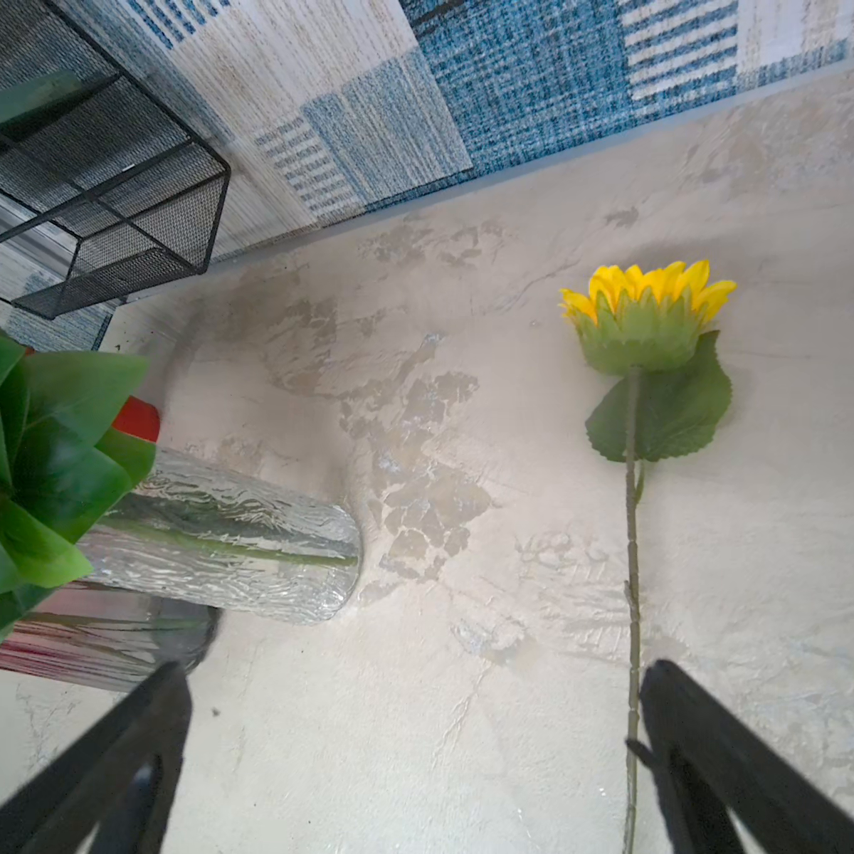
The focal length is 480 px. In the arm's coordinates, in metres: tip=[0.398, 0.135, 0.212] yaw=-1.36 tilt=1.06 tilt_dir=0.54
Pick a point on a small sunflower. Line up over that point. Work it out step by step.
Small sunflower: pixel (644, 315)
Where the gripper would land: (605, 706)
Offset right in the image ≈ 0.060 m
Offset up in the image ≈ 0.168 m
Image right, in the arm's axes = (cos(yaw), sin(yaw)) = (cos(-1.36), sin(-1.36)) = (0.209, -0.978)
Image up, in the arm's axes = (-sin(yaw), cos(yaw)) = (0.978, 0.209)
Move = offset right * image right + offset up * image up = 0.060 * (0.209, -0.978) + 0.168 * (0.978, 0.209) = (0.177, -0.024) m
Target = tip + move = (0.398, 0.135) + (0.177, -0.024) = (0.575, 0.111) m
Distance to move = sqrt(0.177^2 + (-0.024)^2) = 0.179 m
Lined up to begin with (within 0.02 m)? 0.179 >= 0.02, so no
